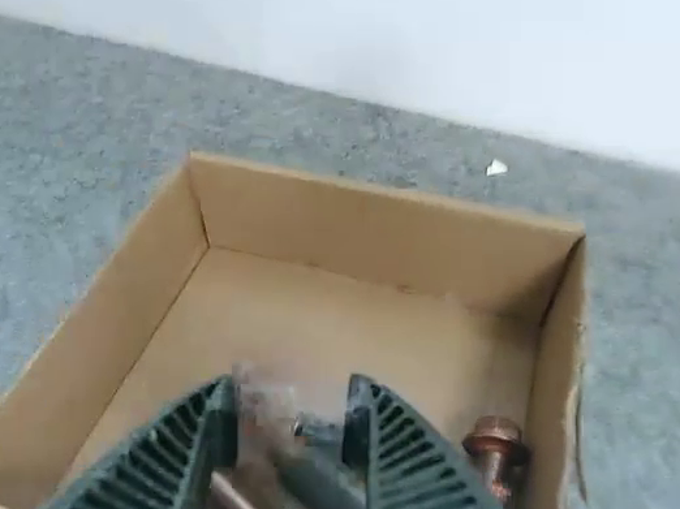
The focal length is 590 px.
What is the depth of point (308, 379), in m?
0.224
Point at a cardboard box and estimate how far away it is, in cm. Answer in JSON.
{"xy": [321, 279], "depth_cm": 25.2}
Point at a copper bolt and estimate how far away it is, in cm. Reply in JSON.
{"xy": [495, 448], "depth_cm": 18.6}
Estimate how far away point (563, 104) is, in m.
0.293
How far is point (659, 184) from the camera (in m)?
0.278
